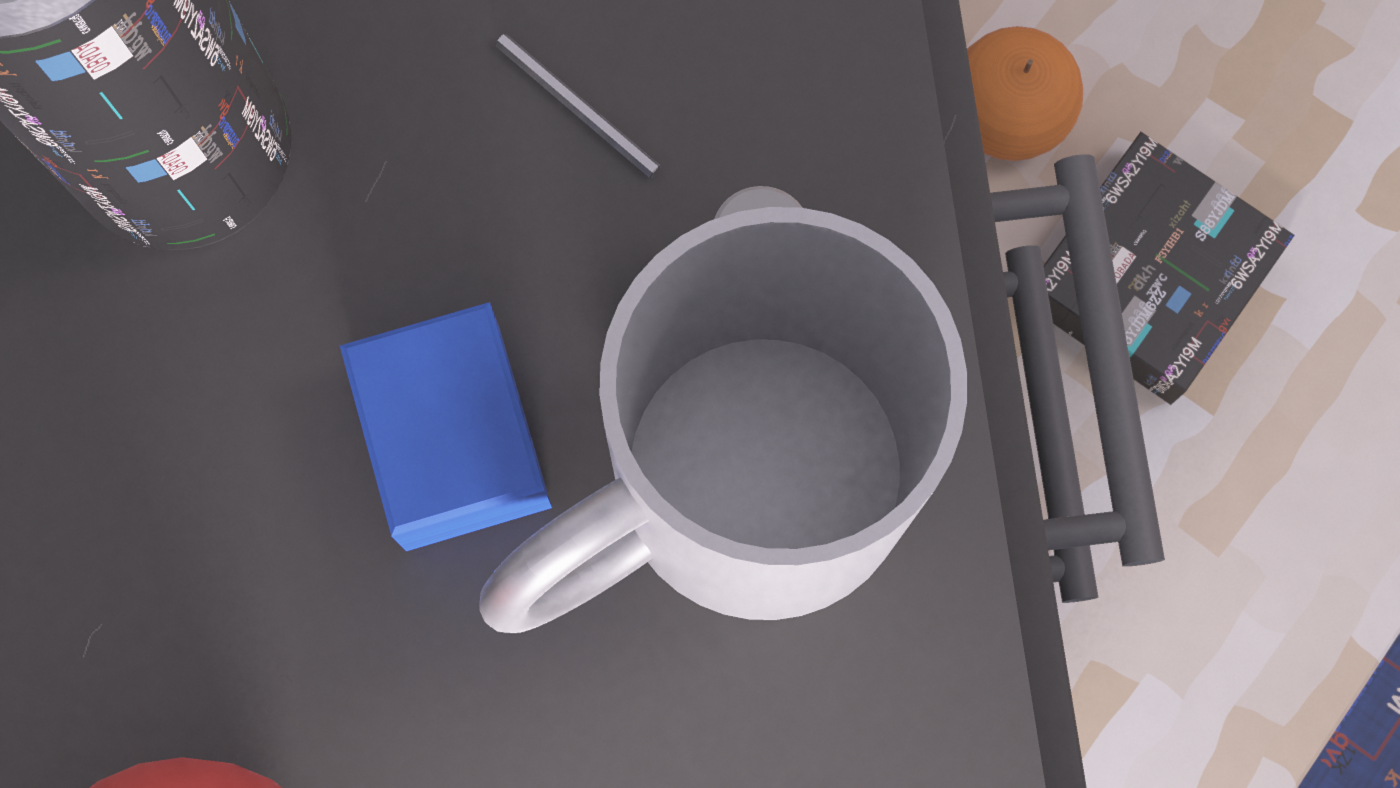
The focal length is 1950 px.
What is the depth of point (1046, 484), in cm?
57.8
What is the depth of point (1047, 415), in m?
0.580
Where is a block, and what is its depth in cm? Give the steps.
Position in the image: (445, 427)
Edge pixels: (414, 324), (474, 530)
Apparent size = sqrt((474 - 414)**2 + (530 - 324)**2) = 215 px
Physical size ~ 4.8 cm
Depth = focal length * physical size / apparent size = 1950 * 4.8 / 215 = 43.5 cm
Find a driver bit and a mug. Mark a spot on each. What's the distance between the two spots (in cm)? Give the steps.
Driver bit: at (578, 105), depth ~ 46.7 cm
Mug: at (756, 424), depth ~ 44.9 cm
Offset in the image plane ~ 8.7 cm
Depth offset = 46.7 - 44.9 = 1.8 cm
Straight-line distance = sqrt(offset in the image plane**2 + depth offset**2) = sqrt(8.7**2 + 1.8**2) = 8.9 cm
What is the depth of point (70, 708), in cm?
43.8
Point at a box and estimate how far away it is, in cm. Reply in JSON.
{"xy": [1172, 264], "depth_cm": 86.9}
